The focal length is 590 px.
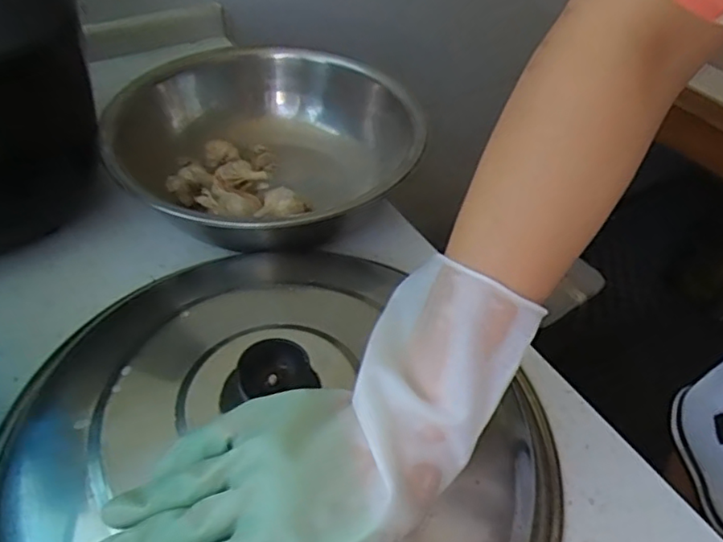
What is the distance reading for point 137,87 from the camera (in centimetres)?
54.8

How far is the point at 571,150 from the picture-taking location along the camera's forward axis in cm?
27.2

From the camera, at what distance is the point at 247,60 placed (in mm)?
608

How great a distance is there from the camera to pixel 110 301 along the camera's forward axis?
0.477 meters

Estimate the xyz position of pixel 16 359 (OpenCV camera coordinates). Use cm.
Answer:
(-25.1, 6.5, 43.7)

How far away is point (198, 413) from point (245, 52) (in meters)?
0.396

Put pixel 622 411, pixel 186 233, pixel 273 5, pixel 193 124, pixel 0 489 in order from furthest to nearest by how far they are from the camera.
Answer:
pixel 622 411 → pixel 273 5 → pixel 193 124 → pixel 186 233 → pixel 0 489

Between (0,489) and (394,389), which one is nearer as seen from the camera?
(394,389)

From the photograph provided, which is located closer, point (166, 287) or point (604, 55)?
point (604, 55)

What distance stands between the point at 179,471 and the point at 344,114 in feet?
1.263

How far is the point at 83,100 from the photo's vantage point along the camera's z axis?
55.6 centimetres

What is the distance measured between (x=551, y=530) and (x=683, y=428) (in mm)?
367

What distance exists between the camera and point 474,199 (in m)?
0.300

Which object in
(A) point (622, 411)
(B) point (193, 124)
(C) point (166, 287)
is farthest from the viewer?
(A) point (622, 411)

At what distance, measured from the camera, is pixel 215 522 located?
0.922ft

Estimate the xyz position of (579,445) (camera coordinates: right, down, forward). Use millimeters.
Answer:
(150, 120, 406)

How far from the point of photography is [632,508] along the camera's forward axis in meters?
0.378

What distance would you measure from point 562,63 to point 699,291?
53.04 inches

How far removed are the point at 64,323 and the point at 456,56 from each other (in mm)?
815

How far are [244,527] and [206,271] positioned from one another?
240 mm

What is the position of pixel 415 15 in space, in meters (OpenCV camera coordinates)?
(0.087, -0.413, 0.959)

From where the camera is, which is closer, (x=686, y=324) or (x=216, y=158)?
(x=216, y=158)

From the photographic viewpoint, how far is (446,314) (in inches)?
11.83
